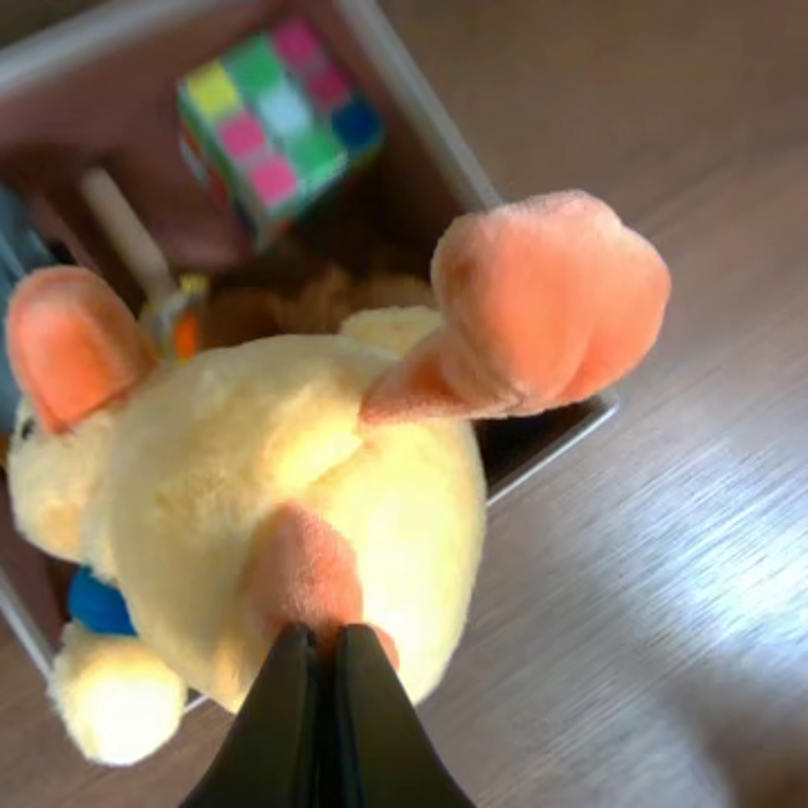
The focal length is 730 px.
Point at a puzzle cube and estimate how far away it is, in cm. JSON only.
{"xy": [279, 120], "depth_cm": 27.1}
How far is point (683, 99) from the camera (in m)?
0.377
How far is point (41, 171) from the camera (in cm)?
28.4
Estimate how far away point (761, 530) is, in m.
0.354
